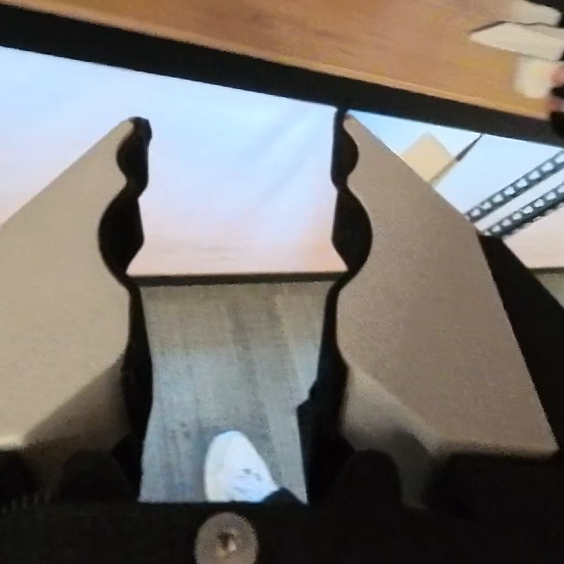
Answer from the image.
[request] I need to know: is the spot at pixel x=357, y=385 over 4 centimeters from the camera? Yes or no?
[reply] yes
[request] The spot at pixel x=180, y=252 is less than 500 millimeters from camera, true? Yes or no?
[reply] no
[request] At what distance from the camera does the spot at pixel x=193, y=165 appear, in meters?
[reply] 1.172
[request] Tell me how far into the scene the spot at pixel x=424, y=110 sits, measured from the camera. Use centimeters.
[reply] 71.2
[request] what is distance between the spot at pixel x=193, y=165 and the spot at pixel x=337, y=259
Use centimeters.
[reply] 39.9
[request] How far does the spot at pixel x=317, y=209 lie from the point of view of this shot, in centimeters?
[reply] 132.2
